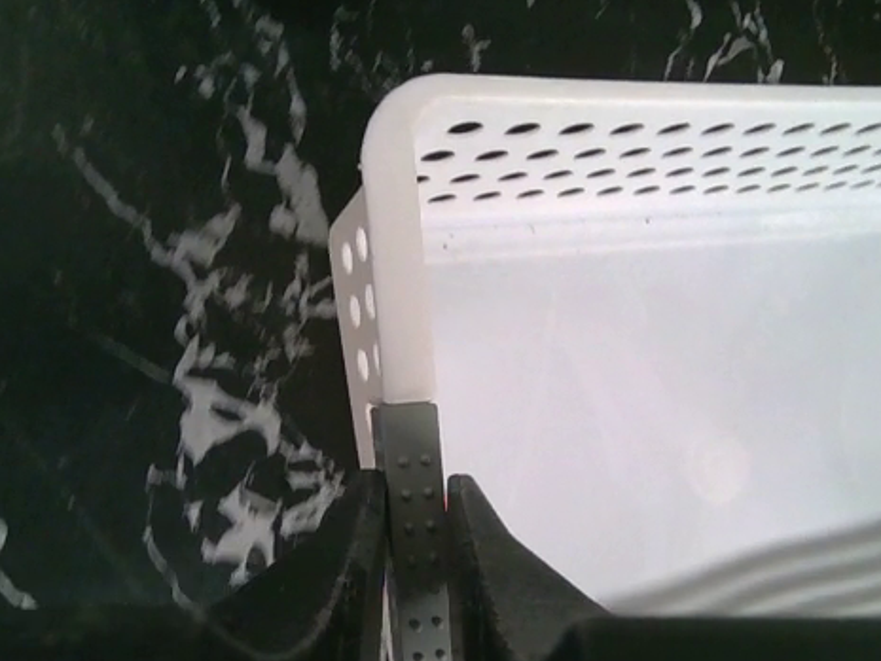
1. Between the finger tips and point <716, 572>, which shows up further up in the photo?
the finger tips
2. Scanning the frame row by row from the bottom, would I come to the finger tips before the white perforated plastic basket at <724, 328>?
yes
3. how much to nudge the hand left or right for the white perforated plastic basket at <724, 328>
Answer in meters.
right: 0.111
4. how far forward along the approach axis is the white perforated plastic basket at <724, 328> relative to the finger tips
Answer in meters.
0.114
